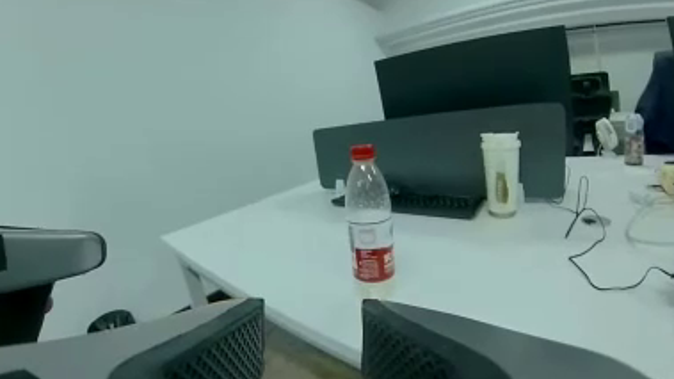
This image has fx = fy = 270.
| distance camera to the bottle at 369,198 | 14.0 in. |
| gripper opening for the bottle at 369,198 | 2.3 in. |
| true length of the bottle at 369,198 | 7.7 in. |
